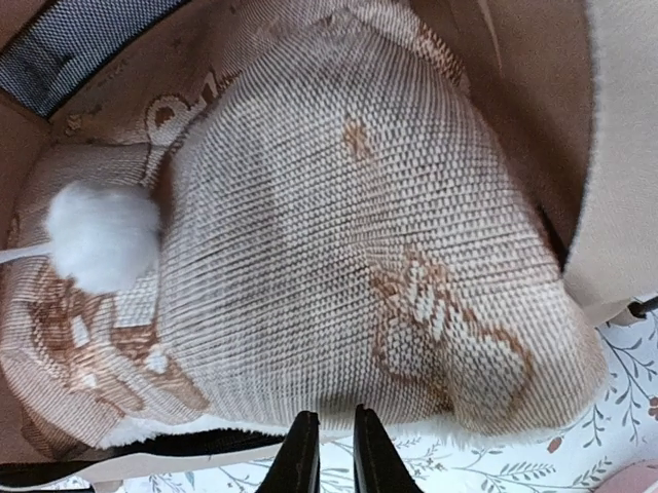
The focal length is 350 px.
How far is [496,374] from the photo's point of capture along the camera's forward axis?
7.3 cm

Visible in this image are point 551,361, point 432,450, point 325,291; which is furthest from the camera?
point 432,450

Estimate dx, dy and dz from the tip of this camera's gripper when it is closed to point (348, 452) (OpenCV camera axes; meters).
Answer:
(0.009, 0.073, 0.093)

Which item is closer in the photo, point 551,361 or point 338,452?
point 551,361

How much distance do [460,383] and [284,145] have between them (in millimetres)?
76

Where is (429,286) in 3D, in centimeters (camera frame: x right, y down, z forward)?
(2.2, 0.9, 7.7)

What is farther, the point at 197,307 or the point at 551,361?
the point at 197,307

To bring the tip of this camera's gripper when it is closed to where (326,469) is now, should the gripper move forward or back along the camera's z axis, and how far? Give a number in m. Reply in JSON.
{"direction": "forward", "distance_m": 0.093}

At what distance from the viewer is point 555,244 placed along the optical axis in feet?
0.22

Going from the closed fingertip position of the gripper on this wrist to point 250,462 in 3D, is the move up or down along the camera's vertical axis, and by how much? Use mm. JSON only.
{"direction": "down", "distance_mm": 93}

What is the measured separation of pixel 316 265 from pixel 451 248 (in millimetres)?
34

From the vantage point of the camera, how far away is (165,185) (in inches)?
3.94

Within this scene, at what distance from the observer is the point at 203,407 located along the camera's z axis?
0.10 m

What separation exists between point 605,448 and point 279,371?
0.685 ft

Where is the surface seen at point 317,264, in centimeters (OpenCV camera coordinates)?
(-0.3, 0.5, 8.8)

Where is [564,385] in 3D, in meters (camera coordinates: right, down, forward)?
(0.057, 0.034, 0.067)

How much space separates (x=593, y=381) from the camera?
0.07m

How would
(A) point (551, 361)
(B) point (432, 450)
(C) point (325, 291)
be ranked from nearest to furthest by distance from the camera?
1. (A) point (551, 361)
2. (C) point (325, 291)
3. (B) point (432, 450)

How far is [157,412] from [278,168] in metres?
0.10

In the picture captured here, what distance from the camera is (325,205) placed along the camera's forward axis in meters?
0.09

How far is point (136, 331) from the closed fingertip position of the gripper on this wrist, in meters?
0.07

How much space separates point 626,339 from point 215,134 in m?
0.24

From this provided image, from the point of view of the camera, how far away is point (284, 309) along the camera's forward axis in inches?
3.53

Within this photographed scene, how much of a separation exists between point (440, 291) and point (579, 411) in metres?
0.05

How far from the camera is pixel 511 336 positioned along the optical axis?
0.07 metres

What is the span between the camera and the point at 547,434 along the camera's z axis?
0.239 feet

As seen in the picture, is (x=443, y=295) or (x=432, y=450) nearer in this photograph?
(x=443, y=295)
